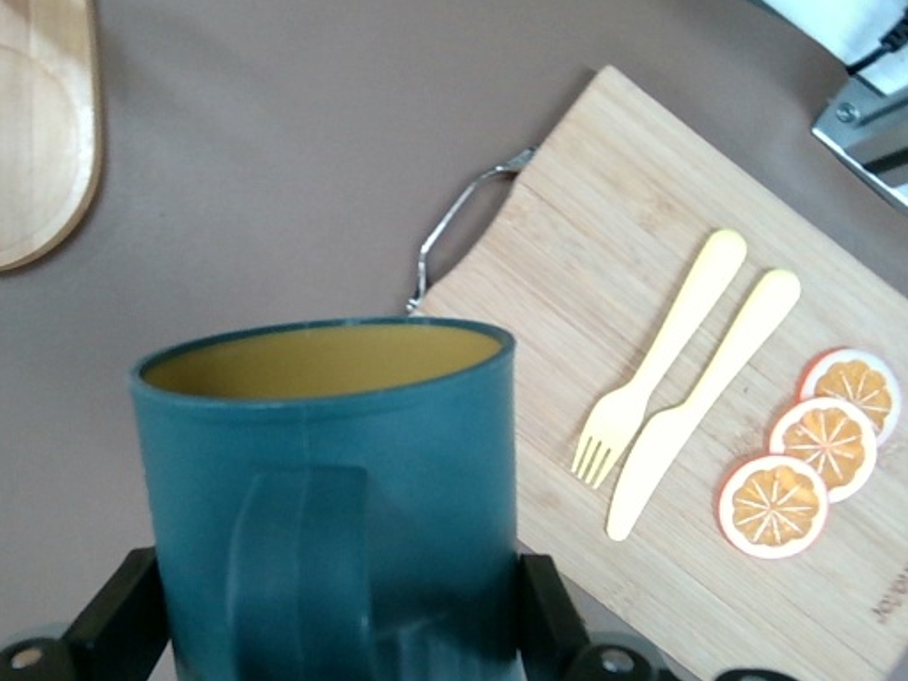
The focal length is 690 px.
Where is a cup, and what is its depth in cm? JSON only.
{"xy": [330, 458], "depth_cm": 11.1}
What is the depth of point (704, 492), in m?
0.375
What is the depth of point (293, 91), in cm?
39.3
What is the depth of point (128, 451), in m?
0.383
